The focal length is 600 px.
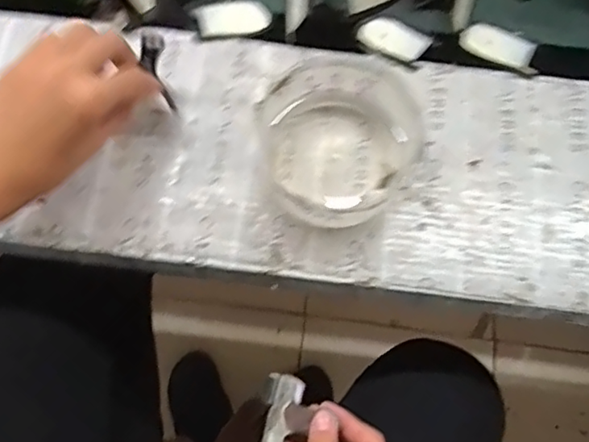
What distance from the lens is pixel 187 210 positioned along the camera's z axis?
1.494 ft

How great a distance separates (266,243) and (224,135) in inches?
3.76

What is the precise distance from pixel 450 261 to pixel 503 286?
43 millimetres

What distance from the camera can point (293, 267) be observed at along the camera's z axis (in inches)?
17.69

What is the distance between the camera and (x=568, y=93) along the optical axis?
499mm

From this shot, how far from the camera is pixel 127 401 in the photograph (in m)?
0.586

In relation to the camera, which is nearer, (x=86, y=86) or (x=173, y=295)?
(x=86, y=86)

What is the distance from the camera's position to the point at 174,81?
49.5 cm

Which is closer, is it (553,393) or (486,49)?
(486,49)

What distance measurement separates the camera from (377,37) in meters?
0.529

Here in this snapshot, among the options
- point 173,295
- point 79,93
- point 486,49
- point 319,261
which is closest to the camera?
point 79,93

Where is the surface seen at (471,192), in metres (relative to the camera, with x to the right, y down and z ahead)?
(0.138, -0.022, 0.466)

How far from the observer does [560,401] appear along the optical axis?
1.231m

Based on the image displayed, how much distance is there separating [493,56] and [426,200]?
15.3 cm

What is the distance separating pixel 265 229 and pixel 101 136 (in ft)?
0.443

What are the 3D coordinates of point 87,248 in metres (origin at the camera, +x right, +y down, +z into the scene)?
(-0.154, 0.020, 0.448)

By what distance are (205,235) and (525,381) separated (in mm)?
1015

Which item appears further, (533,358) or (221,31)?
(533,358)

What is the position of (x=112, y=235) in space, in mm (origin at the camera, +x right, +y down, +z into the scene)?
(-136, 11, 450)

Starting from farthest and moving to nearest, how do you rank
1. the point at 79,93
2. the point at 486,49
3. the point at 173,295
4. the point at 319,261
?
the point at 173,295 > the point at 486,49 > the point at 319,261 > the point at 79,93

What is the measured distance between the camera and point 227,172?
1.529ft

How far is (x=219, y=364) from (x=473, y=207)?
35.36 inches

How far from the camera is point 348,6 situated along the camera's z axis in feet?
1.719
